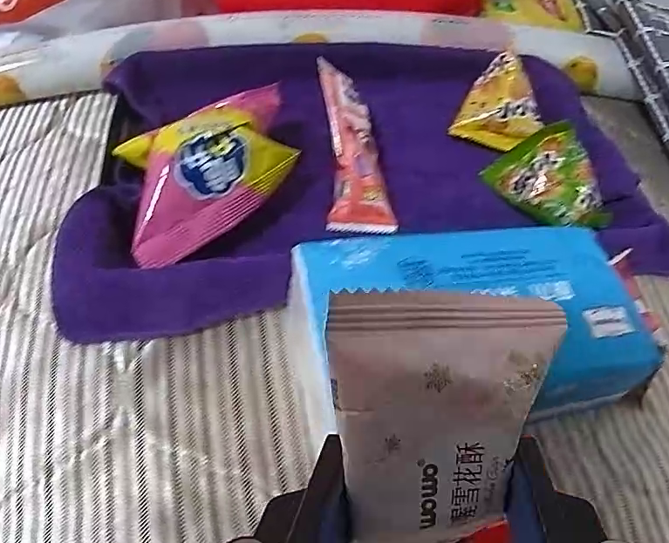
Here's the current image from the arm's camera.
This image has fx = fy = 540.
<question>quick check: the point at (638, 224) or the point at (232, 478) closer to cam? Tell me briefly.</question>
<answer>Looks like the point at (232, 478).</answer>
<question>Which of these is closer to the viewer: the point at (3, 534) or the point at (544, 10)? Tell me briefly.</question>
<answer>The closer one is the point at (3, 534).</answer>
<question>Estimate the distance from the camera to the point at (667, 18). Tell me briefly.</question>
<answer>479 mm from the camera.</answer>
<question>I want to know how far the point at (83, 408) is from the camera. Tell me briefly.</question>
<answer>It's 233 mm away.</answer>
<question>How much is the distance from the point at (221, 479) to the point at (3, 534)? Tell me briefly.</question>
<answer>Approximately 112 mm.</answer>
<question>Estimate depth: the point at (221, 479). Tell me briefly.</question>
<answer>219 mm, roughly.</answer>
